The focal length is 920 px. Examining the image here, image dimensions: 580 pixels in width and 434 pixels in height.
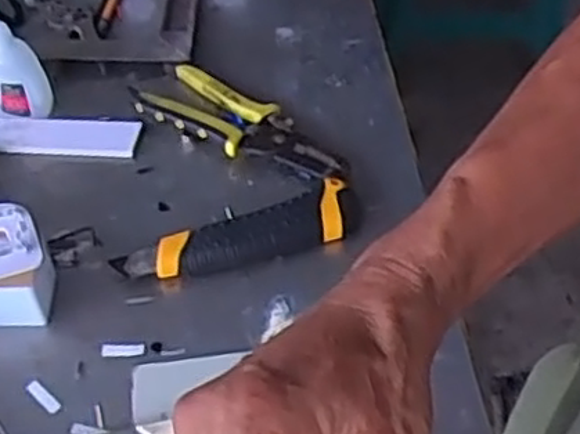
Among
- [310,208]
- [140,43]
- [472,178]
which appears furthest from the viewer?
[140,43]

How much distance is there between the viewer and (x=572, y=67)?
1.212ft

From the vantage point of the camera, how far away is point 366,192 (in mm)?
624

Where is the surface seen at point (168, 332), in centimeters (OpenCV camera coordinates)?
(-7.5, 7.1, 56.5)

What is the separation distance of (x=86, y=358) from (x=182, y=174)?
0.153 meters

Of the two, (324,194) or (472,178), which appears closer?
(472,178)

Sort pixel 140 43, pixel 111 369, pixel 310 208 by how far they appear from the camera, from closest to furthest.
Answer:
pixel 111 369, pixel 310 208, pixel 140 43

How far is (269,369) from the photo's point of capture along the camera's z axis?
284mm

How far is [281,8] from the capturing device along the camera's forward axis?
75.8 centimetres

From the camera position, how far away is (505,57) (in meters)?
1.699

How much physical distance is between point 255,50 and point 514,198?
1.326 feet

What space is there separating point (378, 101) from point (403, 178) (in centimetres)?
8.0

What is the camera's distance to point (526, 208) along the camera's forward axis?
345 millimetres

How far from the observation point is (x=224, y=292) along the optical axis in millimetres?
586

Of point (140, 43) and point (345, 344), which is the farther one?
point (140, 43)

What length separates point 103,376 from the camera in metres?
0.548

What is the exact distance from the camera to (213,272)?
1.940 feet

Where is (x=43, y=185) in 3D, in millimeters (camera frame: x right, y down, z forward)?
(-172, -22, 643)

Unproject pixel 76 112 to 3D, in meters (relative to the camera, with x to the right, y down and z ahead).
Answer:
(-0.159, -0.078, 0.687)

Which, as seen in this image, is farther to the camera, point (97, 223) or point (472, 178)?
point (97, 223)

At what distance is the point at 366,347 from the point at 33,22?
54.5 centimetres

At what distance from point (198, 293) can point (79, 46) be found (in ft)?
0.824

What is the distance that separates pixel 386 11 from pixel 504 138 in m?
1.608
